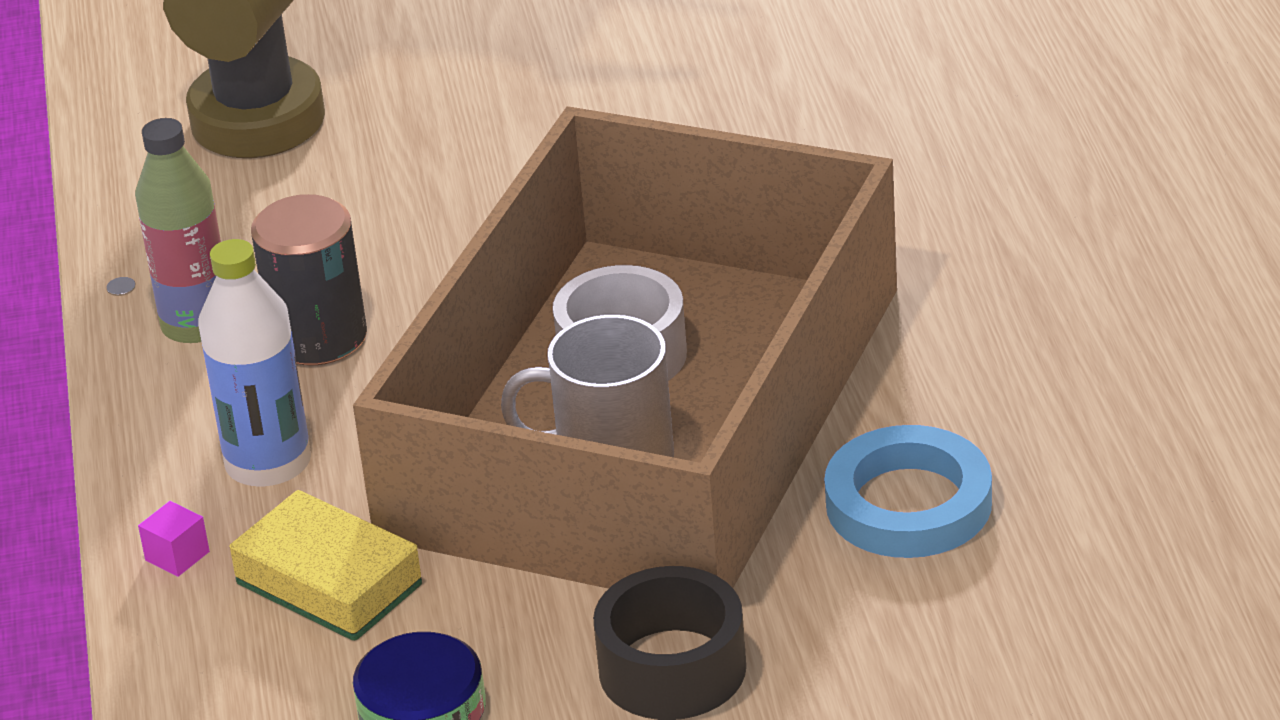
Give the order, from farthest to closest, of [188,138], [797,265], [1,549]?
[1,549]
[188,138]
[797,265]

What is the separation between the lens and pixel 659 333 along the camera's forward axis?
2.472 m

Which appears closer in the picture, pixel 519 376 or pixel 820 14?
pixel 519 376

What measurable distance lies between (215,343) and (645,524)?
13.24 inches

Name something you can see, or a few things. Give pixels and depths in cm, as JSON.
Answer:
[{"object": "bottle", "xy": [252, 372], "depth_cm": 246.5}]

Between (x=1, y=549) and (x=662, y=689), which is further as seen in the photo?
(x=1, y=549)

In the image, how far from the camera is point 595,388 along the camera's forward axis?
243.0 centimetres

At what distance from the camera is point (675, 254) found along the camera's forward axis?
2.707 metres

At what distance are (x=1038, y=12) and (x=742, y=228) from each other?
1.410 ft

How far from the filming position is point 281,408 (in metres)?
2.494

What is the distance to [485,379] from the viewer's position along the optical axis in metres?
2.588

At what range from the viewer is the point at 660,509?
92.47 inches

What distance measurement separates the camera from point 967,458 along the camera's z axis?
2459mm

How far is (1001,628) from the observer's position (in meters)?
2.353

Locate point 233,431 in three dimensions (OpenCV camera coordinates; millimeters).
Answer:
(-288, 51, 2502)

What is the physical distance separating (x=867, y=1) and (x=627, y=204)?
40.0cm

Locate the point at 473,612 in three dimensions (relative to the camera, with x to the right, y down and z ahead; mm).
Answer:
(-113, 172, 2403)

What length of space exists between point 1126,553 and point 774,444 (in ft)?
0.826
